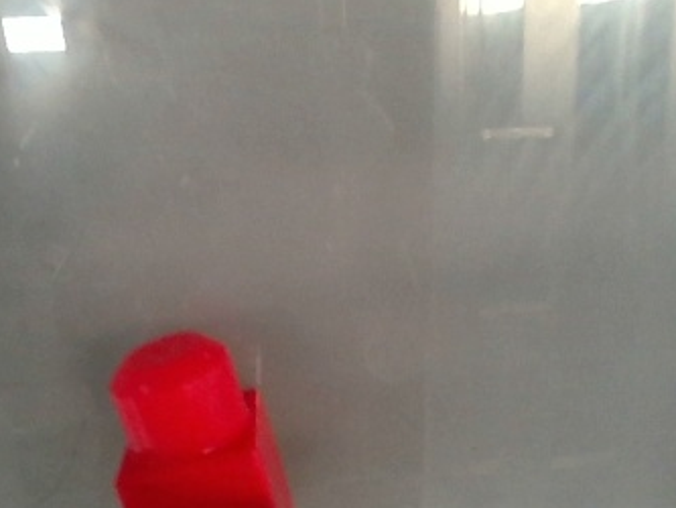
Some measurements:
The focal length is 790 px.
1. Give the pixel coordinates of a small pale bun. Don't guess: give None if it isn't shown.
None
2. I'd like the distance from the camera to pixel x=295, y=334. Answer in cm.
18.5 centimeters.
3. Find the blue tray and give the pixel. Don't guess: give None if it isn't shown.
None
